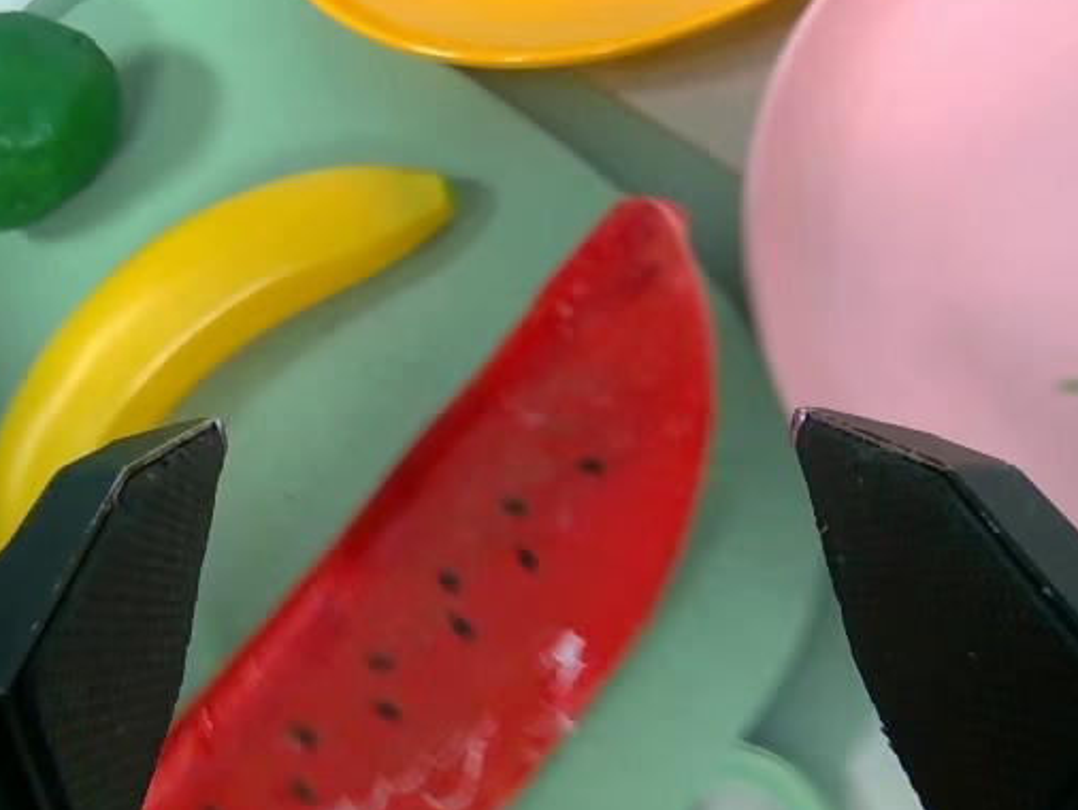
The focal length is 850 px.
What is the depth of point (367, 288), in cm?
21.9
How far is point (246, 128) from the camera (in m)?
0.24
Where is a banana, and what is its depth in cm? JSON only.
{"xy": [258, 256], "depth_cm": 20.2}
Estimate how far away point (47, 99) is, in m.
0.22
